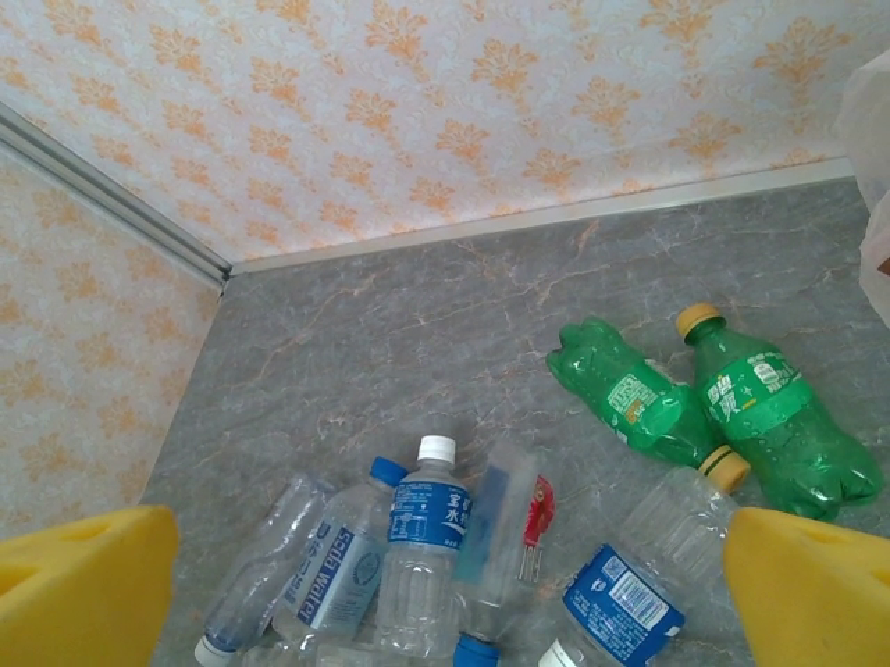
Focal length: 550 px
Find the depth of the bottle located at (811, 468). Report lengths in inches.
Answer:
12.4 inches
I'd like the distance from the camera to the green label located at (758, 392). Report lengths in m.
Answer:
0.340 metres
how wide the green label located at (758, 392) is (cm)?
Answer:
5.8 centimetres
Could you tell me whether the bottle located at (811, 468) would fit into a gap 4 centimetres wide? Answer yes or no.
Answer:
no
